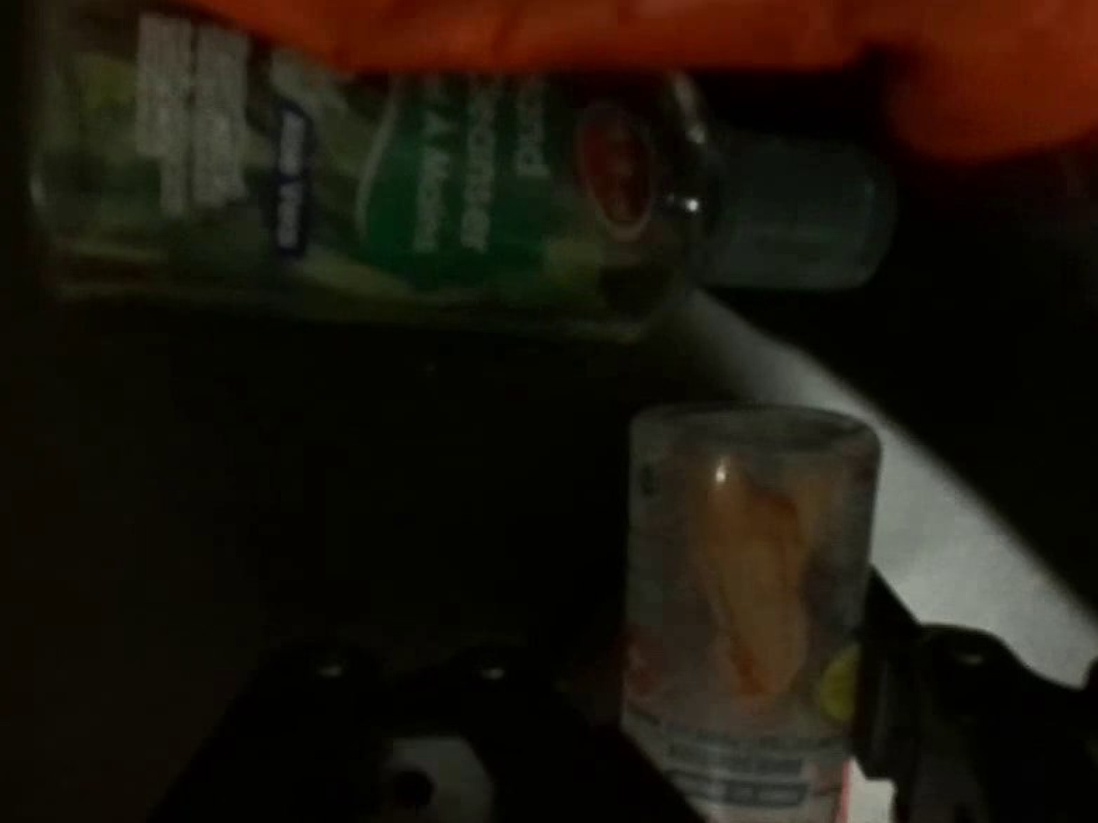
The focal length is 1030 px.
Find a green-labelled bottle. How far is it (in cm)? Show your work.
Position in the image: (417, 191)
Edge pixels: (31, 140), (892, 221)
Size in the image = √((892 - 31)² + (221 - 140)²) = 865 px
True size ≈ 11.5 cm
Depth = focal length · true size / size in the image = 1030 · 11.5 / 865 = 13.7 cm
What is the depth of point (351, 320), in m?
0.153
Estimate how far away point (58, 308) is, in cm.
14.2
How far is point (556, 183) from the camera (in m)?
0.131
